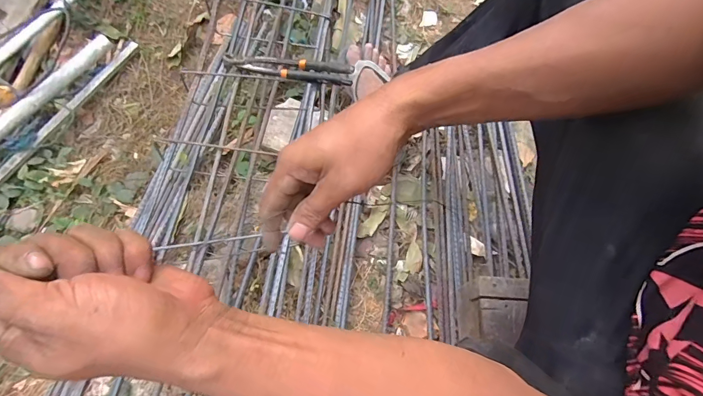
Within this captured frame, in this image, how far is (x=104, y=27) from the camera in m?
0.937

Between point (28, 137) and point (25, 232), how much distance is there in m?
0.198

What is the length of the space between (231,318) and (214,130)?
0.632m

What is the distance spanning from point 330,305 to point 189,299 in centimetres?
46.0

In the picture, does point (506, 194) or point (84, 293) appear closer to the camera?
point (84, 293)

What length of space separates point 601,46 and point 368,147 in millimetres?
166

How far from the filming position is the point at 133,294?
0.642 ft

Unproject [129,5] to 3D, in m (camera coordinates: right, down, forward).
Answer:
(-0.577, -0.500, 0.970)

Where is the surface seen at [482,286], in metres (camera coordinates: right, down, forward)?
(0.192, 0.129, 0.546)

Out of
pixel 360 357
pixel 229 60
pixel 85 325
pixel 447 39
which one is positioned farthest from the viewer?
pixel 229 60

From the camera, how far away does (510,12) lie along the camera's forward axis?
0.420 meters

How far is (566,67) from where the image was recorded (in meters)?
0.253

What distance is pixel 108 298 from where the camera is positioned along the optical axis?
18.8 centimetres

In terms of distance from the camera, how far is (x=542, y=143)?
0.386 metres

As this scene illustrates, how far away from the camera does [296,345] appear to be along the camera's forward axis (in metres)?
0.235

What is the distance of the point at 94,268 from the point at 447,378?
23.2 centimetres

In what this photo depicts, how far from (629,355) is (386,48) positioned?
30.98 inches

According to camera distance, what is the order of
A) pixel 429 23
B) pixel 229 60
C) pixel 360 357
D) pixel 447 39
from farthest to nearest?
pixel 429 23, pixel 229 60, pixel 447 39, pixel 360 357

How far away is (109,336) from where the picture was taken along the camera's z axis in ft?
0.603

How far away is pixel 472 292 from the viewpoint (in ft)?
1.872

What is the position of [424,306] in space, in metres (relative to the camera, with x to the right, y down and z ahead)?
(0.130, 0.193, 0.663)

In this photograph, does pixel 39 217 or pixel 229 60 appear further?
pixel 39 217
